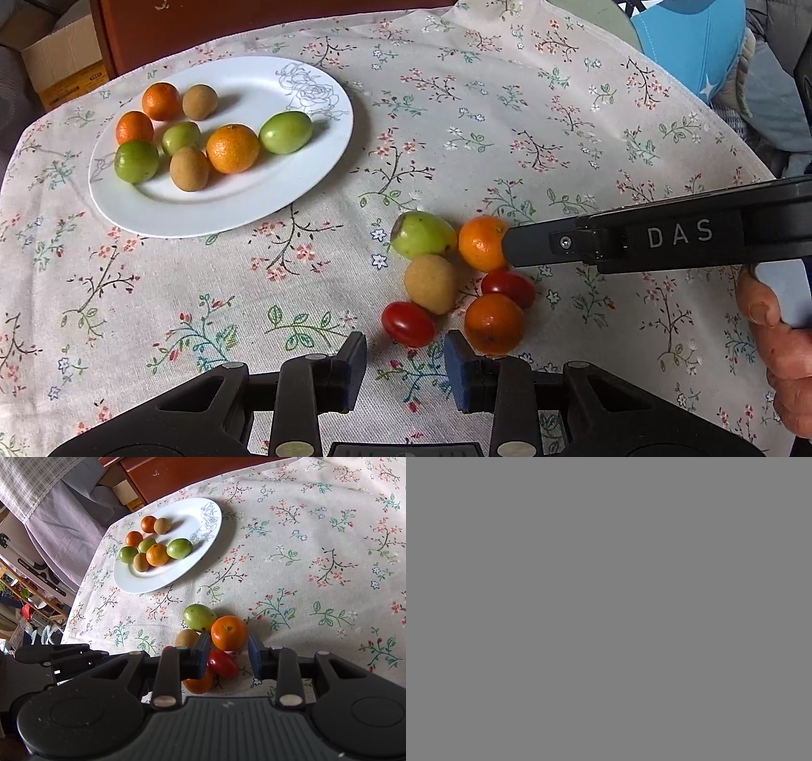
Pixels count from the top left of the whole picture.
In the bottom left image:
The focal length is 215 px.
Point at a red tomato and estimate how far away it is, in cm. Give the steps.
Pixel: (222, 663)
Opposite edges: (219, 676), (228, 653)
Apparent size = sqrt((228 - 219)^2 + (676 - 653)^2) = 25 px
Real size: about 2.2 cm
Distance from the camera = focal length * real size / apparent size = 215 * 2.2 / 25 = 18.9 cm
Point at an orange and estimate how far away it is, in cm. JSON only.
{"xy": [229, 632], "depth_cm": 18.7}
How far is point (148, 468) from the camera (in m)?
0.37
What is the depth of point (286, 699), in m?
0.06
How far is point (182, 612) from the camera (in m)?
0.25
